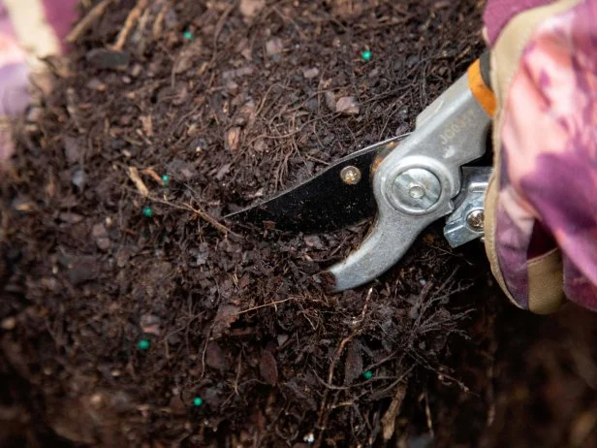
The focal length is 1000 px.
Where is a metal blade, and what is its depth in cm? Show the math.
Pixel: (325, 196)
Opposite edges: (226, 217), (402, 138)
Apparent span = √((402 − 226)² + (217 − 138)²) = 193 px
True span ≈ 6.4 cm
Distance from the camera = focal length × true span ÷ apparent span = 1000 × 6.4 ÷ 193 = 33.2 cm
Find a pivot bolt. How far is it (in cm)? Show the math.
Pixel: (416, 189)
Opposite edges: (392, 192), (441, 186)
Apparent span = √((441 − 392)² + (192 − 186)²) = 49 px
True span ≈ 1.6 cm
Distance from the camera = focal length × true span ÷ apparent span = 1000 × 1.6 ÷ 49 = 32.7 cm
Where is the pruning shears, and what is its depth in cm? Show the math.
Pixel: (399, 184)
Opposite edges: (238, 221), (494, 111)
Apparent span = √((494 − 238)² + (221 − 111)²) = 279 px
True span ≈ 9.0 cm
Distance from the camera = focal length × true span ÷ apparent span = 1000 × 9.0 ÷ 279 = 32.3 cm
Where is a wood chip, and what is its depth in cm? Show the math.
Pixel: (392, 412)
Opposite edges: (384, 439), (402, 384)
Apparent span = √((402 − 384)² + (439 − 384)²) = 58 px
True span ≈ 2.0 cm
Distance from the camera = focal length × true span ÷ apparent span = 1000 × 2.0 ÷ 58 = 34.5 cm
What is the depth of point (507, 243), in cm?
29.4
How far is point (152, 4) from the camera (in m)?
0.390
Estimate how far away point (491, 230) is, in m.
0.296
